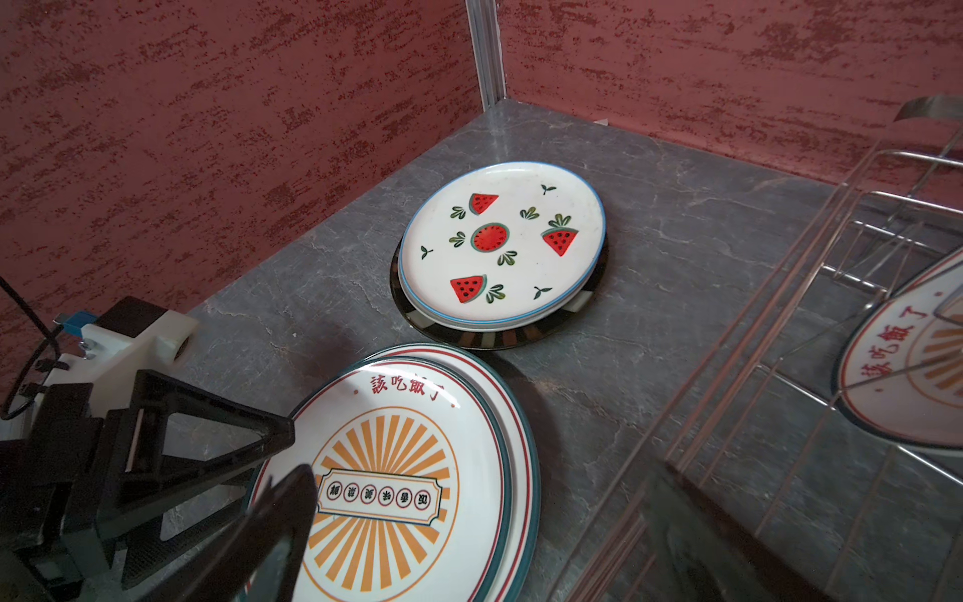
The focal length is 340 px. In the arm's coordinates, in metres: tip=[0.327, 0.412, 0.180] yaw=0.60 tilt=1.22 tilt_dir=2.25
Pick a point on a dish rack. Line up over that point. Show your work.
Dish rack: at (854, 504)
Where the gripper would land: (526, 559)
Gap right in the picture ≈ 0.191 m
Gap up in the picture ≈ 0.024 m
Picture right, in the arm's axes = (cos(yaw), sin(yaw)) = (cos(0.60), sin(0.60)) = (0.825, 0.565)
Picture up, in the arm's axes = (-sin(yaw), cos(yaw)) = (-0.565, 0.825)
Move = gap right · picture right + gap up · picture up = 0.191 · (0.825, 0.565) + 0.024 · (-0.565, 0.825) = (0.144, 0.128) m
Target = tip + move = (0.327, 0.412) + (0.144, 0.128) = (0.471, 0.540) m
Length of the move = √(0.144² + 0.128²) = 0.193 m
Lined up before moving (within 0.02 m)? 0.193 ≥ 0.02, so no
